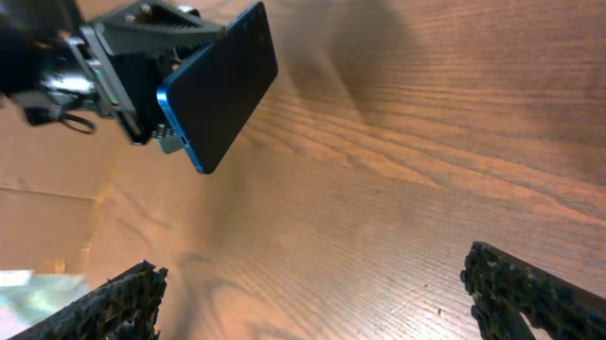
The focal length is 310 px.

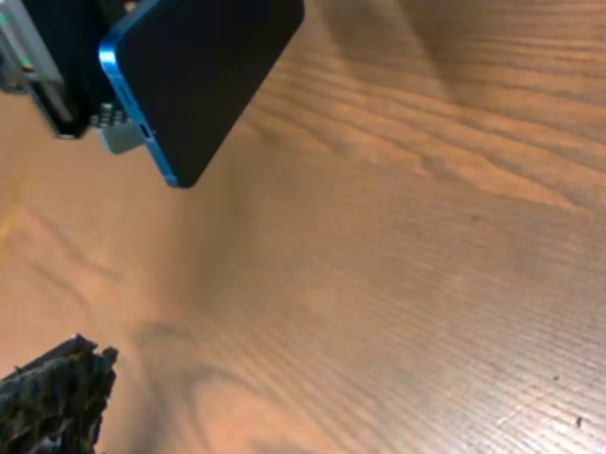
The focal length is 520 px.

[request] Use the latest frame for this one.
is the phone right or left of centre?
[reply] left
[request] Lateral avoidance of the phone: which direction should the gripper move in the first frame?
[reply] right
